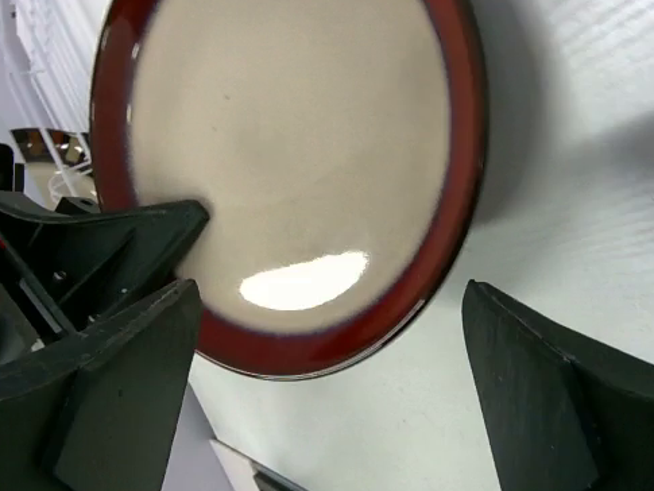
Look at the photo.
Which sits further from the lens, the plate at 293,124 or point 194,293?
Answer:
plate at 293,124
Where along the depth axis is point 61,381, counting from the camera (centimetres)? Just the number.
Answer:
7.9
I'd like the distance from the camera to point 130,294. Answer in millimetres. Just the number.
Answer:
246
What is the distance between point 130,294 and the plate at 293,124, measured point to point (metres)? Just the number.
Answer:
0.110
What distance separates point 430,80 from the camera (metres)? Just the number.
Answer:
0.171
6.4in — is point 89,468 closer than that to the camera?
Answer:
Yep
